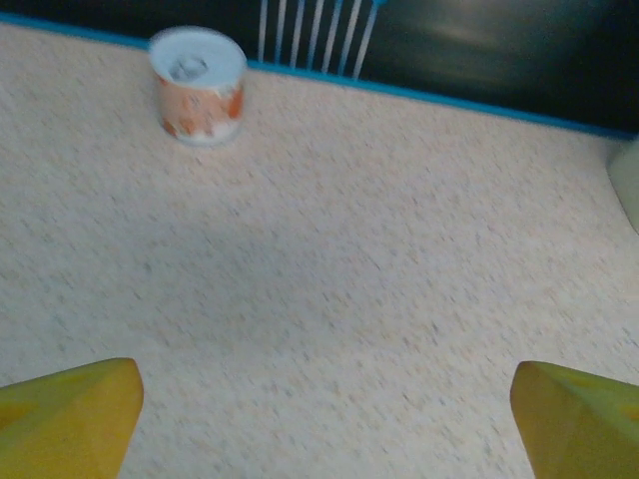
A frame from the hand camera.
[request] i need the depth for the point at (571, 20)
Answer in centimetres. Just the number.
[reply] 39.4
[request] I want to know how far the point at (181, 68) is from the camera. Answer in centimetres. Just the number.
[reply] 30.0
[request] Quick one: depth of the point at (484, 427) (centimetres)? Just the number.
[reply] 25.2
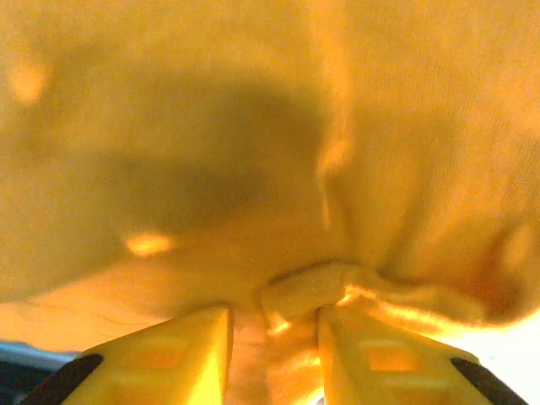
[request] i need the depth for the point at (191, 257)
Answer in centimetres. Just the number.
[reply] 8.8
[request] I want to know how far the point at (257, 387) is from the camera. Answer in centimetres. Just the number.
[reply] 9.6
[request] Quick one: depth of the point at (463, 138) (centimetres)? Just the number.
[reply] 6.5
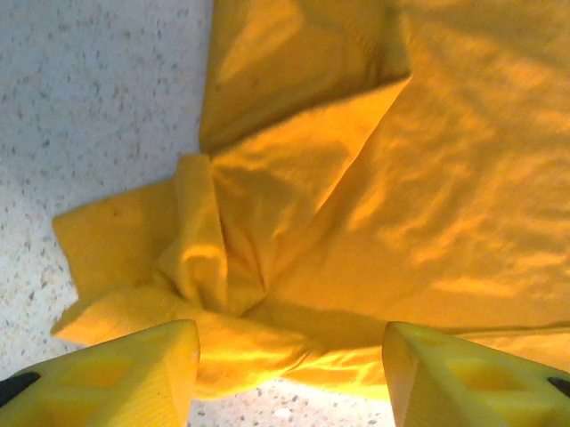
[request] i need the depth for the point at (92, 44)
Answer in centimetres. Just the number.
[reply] 18.7
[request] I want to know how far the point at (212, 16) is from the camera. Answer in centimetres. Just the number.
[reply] 19.1
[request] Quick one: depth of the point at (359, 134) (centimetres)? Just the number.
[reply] 18.5
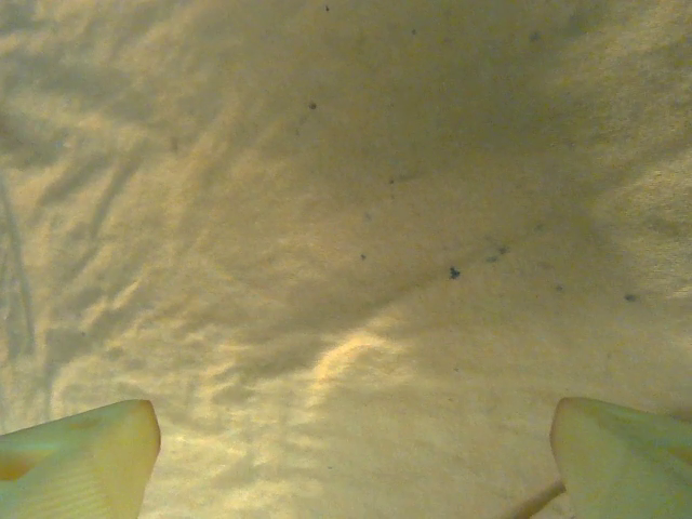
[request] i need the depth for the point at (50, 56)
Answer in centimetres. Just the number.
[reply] 22.6
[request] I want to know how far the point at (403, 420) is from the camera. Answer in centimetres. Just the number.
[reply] 17.2
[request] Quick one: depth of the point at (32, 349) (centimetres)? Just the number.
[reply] 27.9
